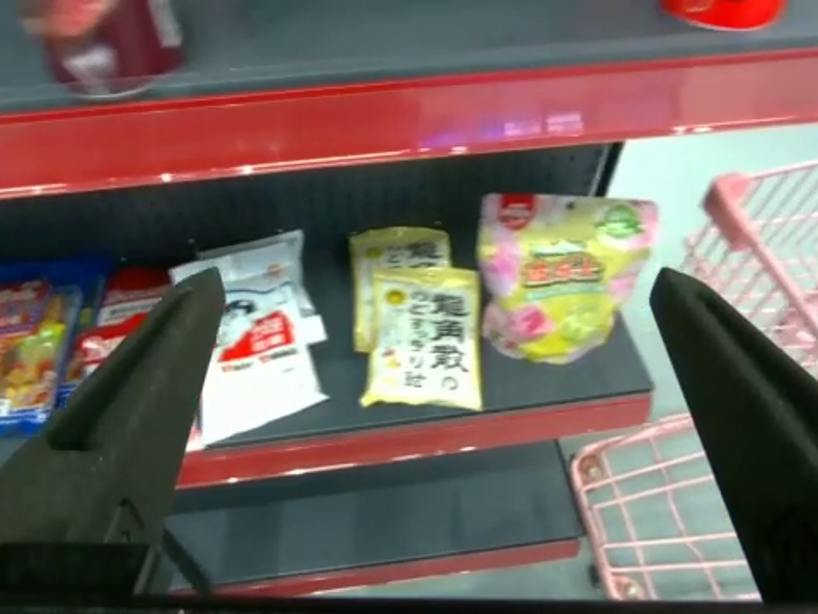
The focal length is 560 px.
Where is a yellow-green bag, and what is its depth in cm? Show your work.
Pixel: (564, 275)
Edge pixels: (482, 276), (632, 283)
Apparent span = √((632 − 482)² + (283 − 276)²) = 150 px
Physical span ≈ 15.8 cm
Distance = focal length × physical span ÷ apparent span = 560 × 15.8 ÷ 150 = 59.0 cm
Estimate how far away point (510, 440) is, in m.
0.660
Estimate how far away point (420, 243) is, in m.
0.760
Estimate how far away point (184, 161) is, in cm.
29.3
